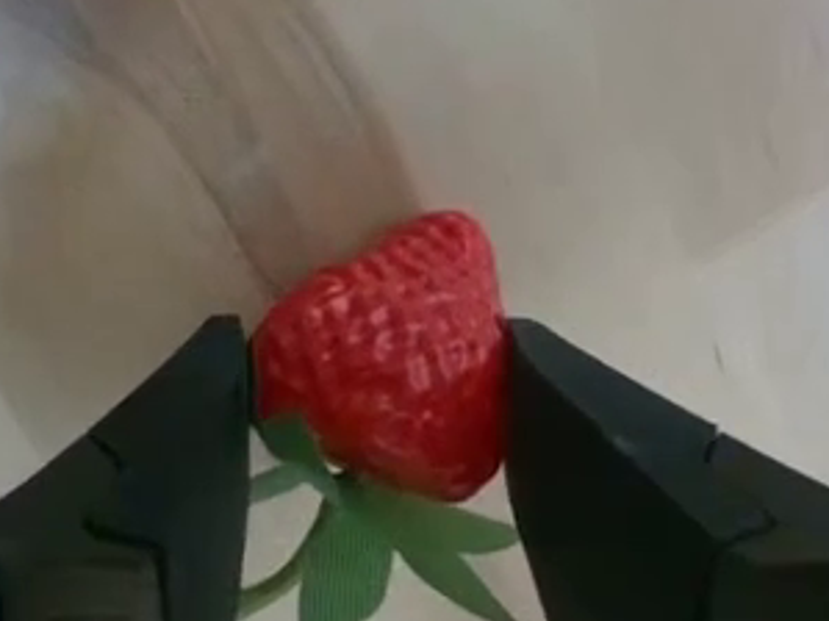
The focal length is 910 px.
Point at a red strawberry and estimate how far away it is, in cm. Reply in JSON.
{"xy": [378, 345], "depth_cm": 9.9}
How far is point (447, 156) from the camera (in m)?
0.117
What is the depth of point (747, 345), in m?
0.134
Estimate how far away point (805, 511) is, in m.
0.065
